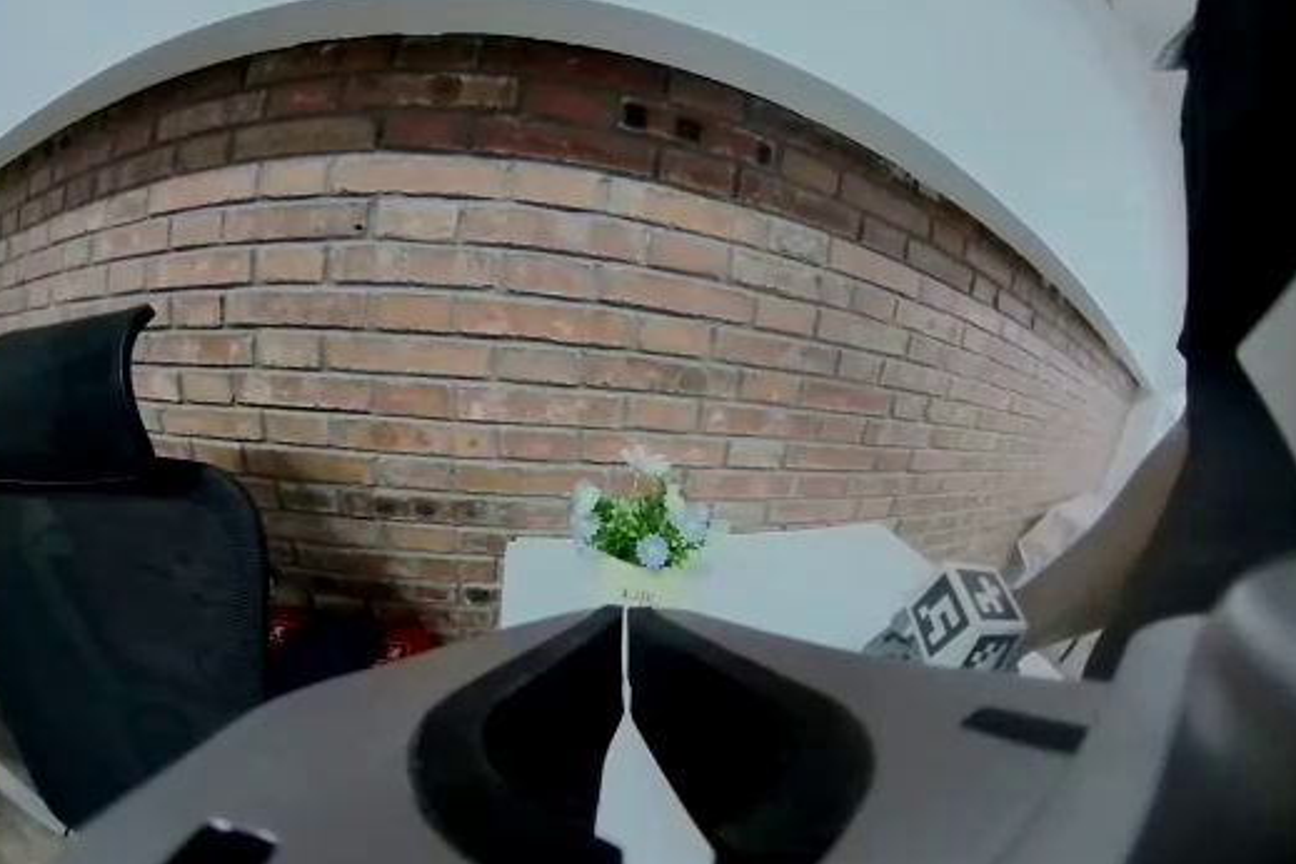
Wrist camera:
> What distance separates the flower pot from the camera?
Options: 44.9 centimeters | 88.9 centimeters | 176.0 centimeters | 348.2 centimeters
44.9 centimeters
